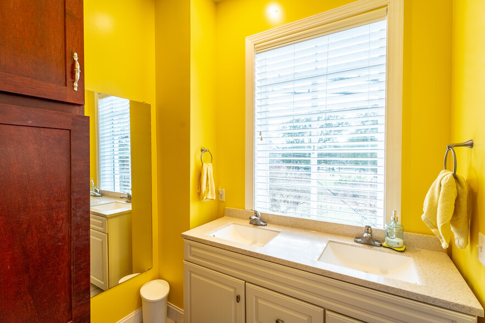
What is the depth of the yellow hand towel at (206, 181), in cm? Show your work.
Endpoints: (205, 163), (207, 200)
Actual size: about 32.6 cm
Size in the image = sqrt((207 - 205)^2 + (200 - 163)^2) = 37 px
Focal length: about 210 px
Depth = focal length * actual size / size in the image = 210 * 32.6 / 37 = 185.0 cm
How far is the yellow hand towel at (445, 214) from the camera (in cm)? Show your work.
Endpoints: (445, 169), (445, 249)
Actual size: about 35.1 cm
Size in the image = 249 - 169 = 80 px
Depth = focal length * actual size / size in the image = 210 * 35.1 / 80 = 92.1 cm
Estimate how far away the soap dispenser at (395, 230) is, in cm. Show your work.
Endpoints: (396, 211), (393, 247)
Actual size: about 22.5 cm
Size in the image = sqrt((396 - 393)^2 + (247 - 211)^2) = 36 px
Depth = focal length * actual size / size in the image = 210 * 22.5 / 36 = 131.2 cm
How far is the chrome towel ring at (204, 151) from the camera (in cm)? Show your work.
Endpoints: (203, 147), (203, 163)
Actual size: about 14.4 cm
Size in the image = 163 - 147 = 16 px
Depth = focal length * actual size / size in the image = 210 * 14.4 / 16 = 189.0 cm
